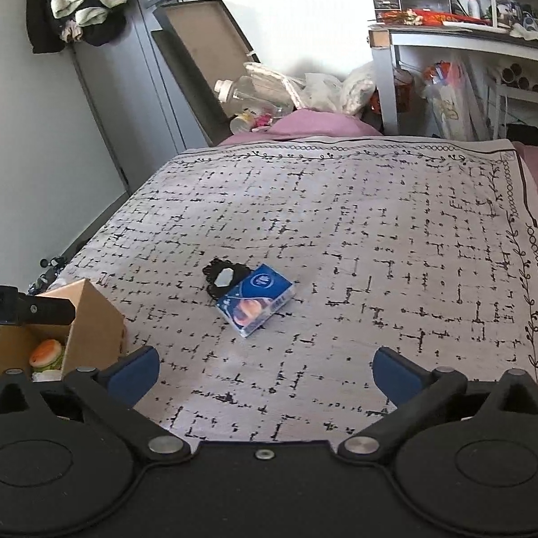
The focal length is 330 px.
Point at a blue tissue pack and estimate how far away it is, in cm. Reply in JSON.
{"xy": [261, 295], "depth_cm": 33.8}
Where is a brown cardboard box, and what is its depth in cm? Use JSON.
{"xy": [94, 335], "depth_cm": 31.0}
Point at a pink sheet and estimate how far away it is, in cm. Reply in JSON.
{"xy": [303, 123], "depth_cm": 73.4}
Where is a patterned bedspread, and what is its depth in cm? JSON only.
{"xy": [423, 249], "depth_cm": 36.0}
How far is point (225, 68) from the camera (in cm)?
90.5
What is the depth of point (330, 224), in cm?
44.0
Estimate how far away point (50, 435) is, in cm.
5.0
